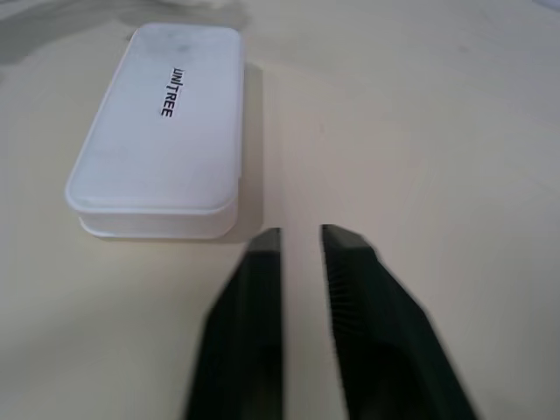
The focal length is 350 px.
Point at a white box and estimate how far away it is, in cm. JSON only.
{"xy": [156, 174], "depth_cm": 14.8}
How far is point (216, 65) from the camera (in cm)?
20.0
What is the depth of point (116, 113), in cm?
16.9
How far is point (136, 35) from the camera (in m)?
0.212
